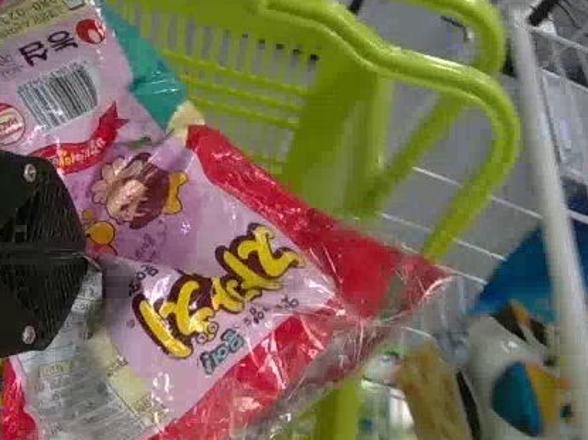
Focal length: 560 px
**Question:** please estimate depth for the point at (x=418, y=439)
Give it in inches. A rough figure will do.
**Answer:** 19 inches

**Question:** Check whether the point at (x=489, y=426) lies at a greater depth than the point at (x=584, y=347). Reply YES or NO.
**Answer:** YES

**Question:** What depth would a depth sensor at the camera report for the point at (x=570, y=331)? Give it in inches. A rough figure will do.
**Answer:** 9 inches

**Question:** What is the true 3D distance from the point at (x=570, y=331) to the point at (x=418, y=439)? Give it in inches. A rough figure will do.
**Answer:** 11 inches

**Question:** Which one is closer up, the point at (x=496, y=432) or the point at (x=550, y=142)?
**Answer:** the point at (x=550, y=142)

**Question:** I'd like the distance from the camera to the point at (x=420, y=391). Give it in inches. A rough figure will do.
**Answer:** 19 inches

